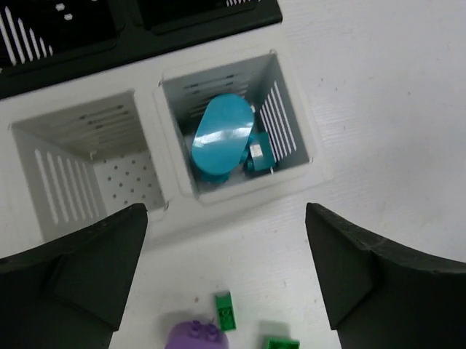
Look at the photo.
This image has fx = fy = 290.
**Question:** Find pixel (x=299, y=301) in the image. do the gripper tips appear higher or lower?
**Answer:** Higher.

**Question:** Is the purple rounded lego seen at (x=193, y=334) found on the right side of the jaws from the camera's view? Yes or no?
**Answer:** No.

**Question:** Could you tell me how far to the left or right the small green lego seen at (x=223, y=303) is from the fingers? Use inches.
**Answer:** left by 0.2

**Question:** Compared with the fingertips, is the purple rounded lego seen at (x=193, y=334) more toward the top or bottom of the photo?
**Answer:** Bottom.

